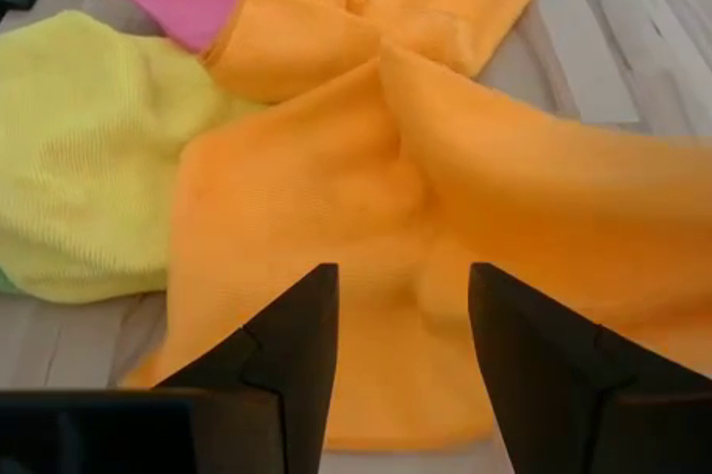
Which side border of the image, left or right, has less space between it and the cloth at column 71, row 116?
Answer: Left.
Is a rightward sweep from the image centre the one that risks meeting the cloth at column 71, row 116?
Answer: No.
